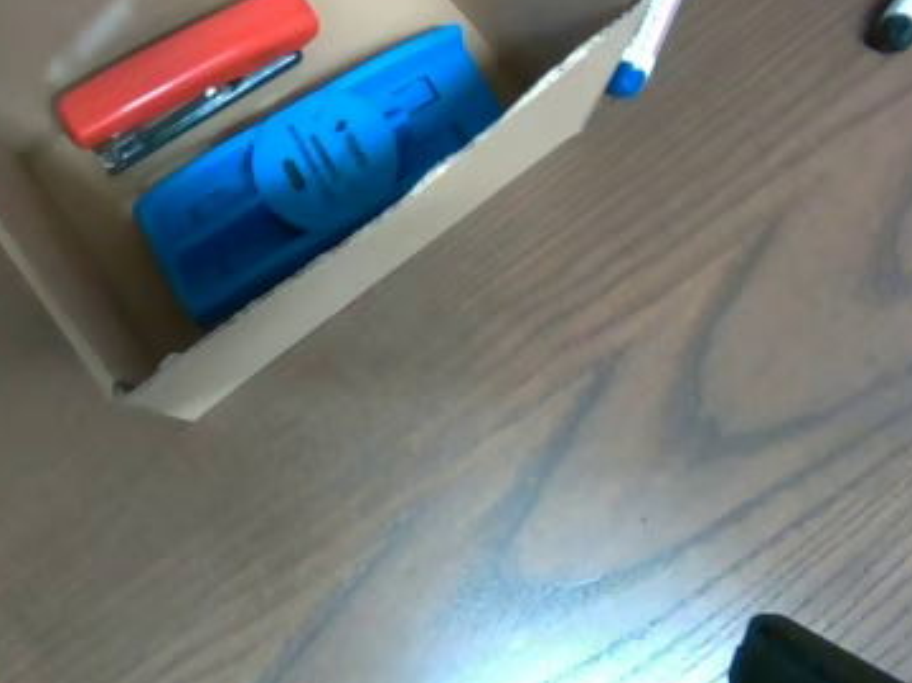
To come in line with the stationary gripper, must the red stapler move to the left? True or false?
False.

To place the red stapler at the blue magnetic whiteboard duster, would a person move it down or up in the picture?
Down.

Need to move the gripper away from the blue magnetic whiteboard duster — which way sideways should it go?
Right.

